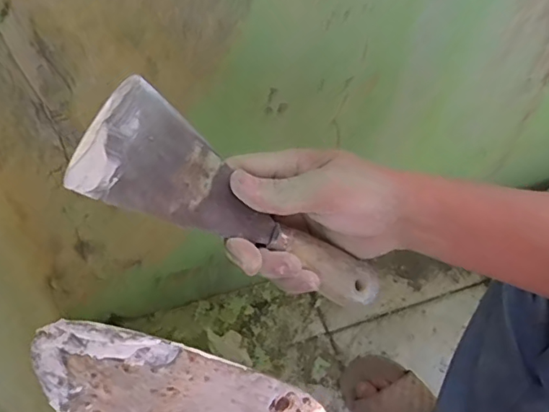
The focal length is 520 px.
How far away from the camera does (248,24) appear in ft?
1.48

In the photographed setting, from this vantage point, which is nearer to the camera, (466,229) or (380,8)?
(466,229)

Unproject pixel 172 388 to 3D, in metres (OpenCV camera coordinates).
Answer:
(-0.050, 0.090, 0.260)

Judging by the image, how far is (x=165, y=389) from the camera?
0.26 m

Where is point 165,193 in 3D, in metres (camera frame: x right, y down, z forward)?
(-0.056, -0.007, 0.274)

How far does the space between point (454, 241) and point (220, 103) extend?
10.47 inches

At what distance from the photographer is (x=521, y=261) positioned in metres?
0.34

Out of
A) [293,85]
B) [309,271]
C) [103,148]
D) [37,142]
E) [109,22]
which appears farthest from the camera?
[293,85]

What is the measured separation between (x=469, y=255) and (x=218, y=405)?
190mm

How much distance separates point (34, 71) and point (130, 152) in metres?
0.20

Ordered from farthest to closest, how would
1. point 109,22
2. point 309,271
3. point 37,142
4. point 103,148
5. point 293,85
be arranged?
1. point 293,85
2. point 37,142
3. point 109,22
4. point 309,271
5. point 103,148

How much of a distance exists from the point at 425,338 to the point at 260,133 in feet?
1.42

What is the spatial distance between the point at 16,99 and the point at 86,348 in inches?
10.15

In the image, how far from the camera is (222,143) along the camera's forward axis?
52.8cm

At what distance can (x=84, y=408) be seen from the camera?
0.26m

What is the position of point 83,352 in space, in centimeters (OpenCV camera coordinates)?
(-9.2, 7.1, 25.7)

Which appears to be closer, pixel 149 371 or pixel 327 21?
pixel 149 371

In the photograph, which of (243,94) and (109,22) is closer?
(109,22)

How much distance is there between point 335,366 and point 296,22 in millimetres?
484

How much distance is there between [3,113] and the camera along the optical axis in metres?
0.43

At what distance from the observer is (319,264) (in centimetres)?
31.3

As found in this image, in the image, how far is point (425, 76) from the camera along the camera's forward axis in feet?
1.88

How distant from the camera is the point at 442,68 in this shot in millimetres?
573
